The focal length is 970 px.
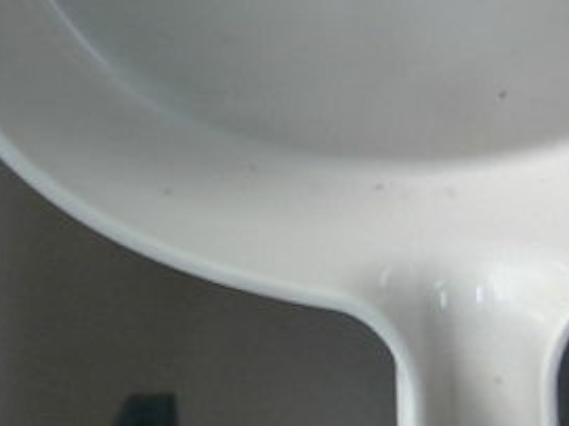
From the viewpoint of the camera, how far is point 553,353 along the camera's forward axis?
0.191 meters

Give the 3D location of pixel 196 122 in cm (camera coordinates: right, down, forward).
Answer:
(-2.0, -2.1, 22.7)

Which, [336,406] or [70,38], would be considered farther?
[336,406]

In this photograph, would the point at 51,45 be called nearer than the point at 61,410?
Yes

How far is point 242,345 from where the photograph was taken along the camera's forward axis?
246 millimetres

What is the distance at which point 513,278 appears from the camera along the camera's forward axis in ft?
0.662

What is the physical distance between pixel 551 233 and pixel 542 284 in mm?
16

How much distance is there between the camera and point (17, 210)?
239 mm

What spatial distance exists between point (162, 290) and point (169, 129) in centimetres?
4.2

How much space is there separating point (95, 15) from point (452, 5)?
0.269ft

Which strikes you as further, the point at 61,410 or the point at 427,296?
the point at 61,410

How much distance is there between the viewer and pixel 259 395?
0.249 meters

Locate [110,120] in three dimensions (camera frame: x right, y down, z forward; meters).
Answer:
(-0.039, -0.021, 0.221)

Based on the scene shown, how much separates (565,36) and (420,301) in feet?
0.252

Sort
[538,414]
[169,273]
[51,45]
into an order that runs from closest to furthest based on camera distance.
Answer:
1. [538,414]
2. [51,45]
3. [169,273]

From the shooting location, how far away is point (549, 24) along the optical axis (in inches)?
8.89

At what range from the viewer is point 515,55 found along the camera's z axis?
8.93 inches

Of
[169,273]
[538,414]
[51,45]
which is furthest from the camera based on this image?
[169,273]

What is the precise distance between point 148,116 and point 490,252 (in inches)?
3.28

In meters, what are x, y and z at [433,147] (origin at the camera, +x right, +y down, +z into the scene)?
(0.036, -0.016, 0.229)

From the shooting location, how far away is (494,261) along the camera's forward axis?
205 millimetres

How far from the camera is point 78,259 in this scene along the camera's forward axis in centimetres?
24.2

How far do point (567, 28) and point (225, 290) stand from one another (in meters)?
0.105
